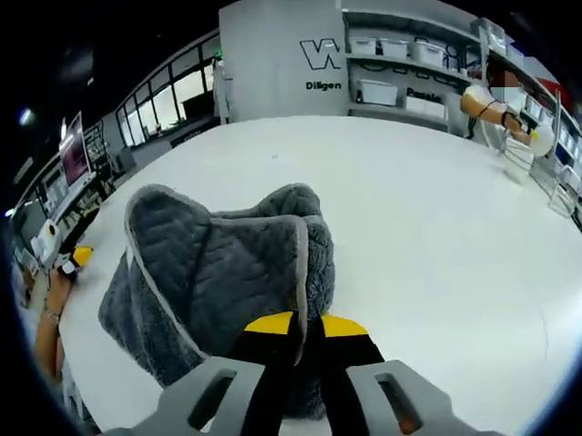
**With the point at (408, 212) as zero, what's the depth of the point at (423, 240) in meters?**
-0.041 m

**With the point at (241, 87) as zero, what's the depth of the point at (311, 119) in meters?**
-1.312 m

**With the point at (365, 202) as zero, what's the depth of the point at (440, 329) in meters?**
-0.144 m

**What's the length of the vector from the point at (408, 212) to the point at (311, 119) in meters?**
0.700 m

